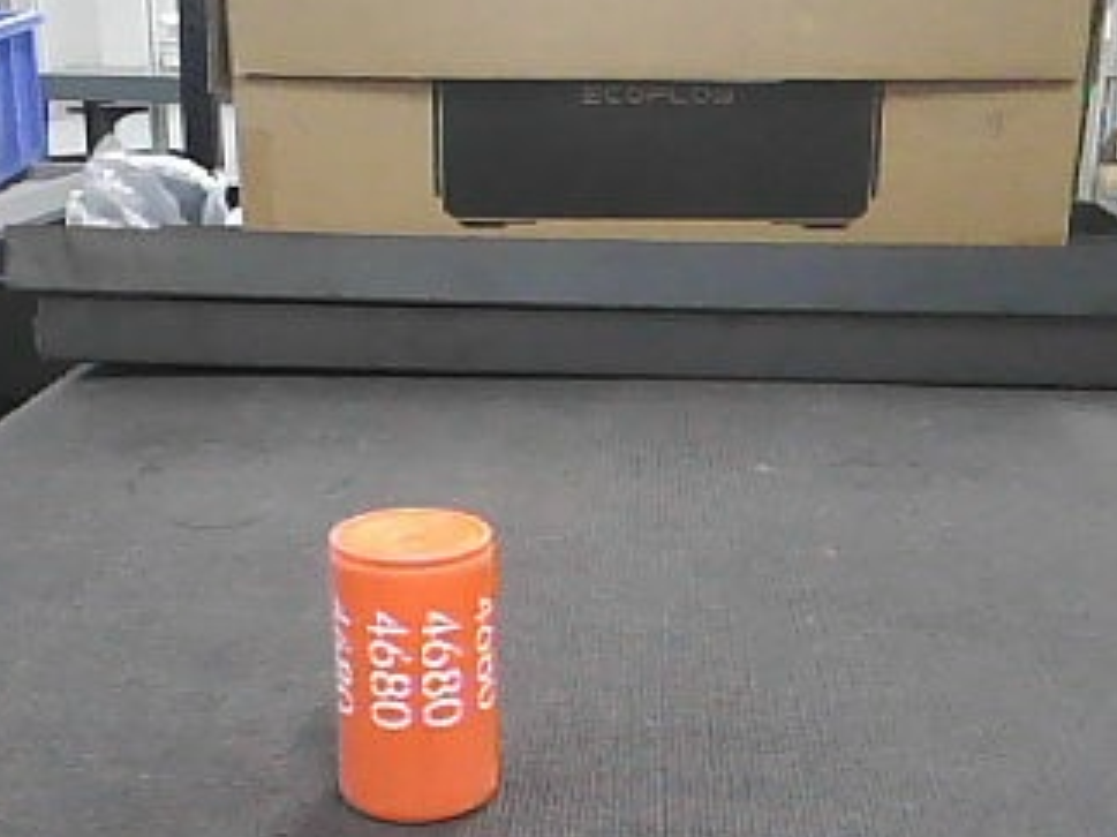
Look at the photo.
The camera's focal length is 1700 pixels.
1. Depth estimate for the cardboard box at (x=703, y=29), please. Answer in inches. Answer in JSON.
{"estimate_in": 35.9}
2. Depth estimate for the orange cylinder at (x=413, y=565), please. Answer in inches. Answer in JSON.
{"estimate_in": 17.5}
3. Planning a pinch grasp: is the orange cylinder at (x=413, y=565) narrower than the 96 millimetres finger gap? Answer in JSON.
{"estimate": true}
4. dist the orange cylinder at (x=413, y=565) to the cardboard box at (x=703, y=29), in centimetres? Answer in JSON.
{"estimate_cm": 56.4}
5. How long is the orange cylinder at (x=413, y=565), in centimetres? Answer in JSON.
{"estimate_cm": 8.6}
